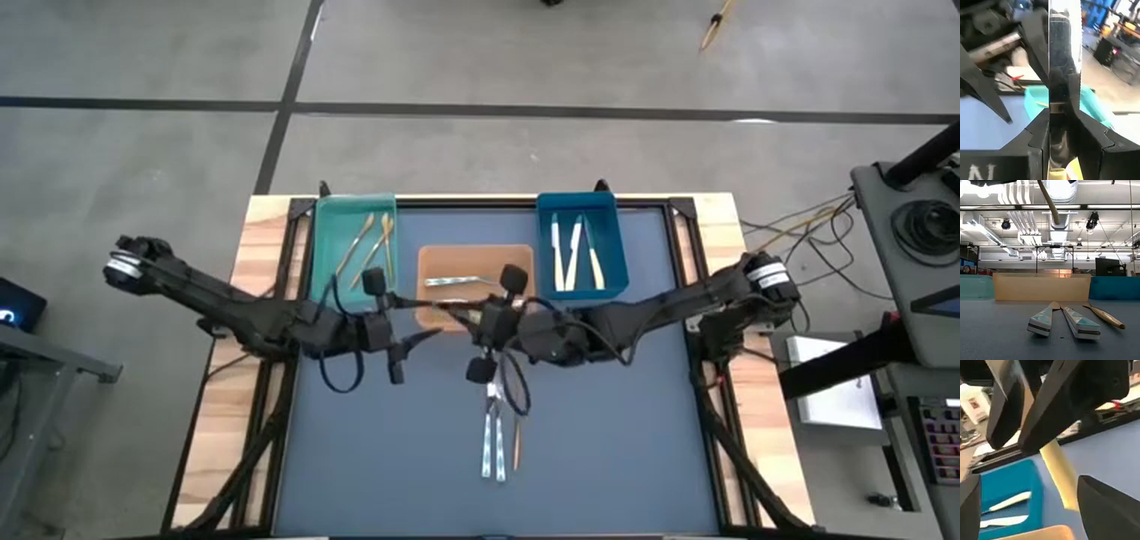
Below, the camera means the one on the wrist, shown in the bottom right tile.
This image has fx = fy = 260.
Roughly how far is pixel (x=1003, y=483) from pixel (x=1107, y=421) in the actual scene?
1) 42.9 centimetres
2) 63.3 centimetres
3) 29.1 centimetres
3) 29.1 centimetres

What depth does the camera see pixel (x=1098, y=403) at?
1) 11.0 centimetres
2) 15.5 centimetres
3) 21.9 centimetres
2) 15.5 centimetres

Pixel (x=999, y=439) vs pixel (x=963, y=430), which is nearer the lens?
1) pixel (x=963, y=430)
2) pixel (x=999, y=439)
2) pixel (x=999, y=439)

Order pixel (x=1107, y=421) and pixel (x=1025, y=496) by distance to the camera: which is closest?
1) pixel (x=1025, y=496)
2) pixel (x=1107, y=421)
1) pixel (x=1025, y=496)

Pixel (x=1040, y=462) is how far from the camera?
1) 99.7 centimetres
2) 149.2 centimetres
3) 66.6 centimetres
3) 66.6 centimetres

please estimate depth for pixel (x=1003, y=483)
1) 59.0 centimetres
2) 29.8 centimetres
1) 59.0 centimetres

What's the 3D distance pixel (x=963, y=430) to pixel (x=1025, y=496)?
1) 334.2 centimetres
2) 103.2 centimetres
3) 225.9 centimetres
4) 152.7 centimetres
1) 334.2 centimetres

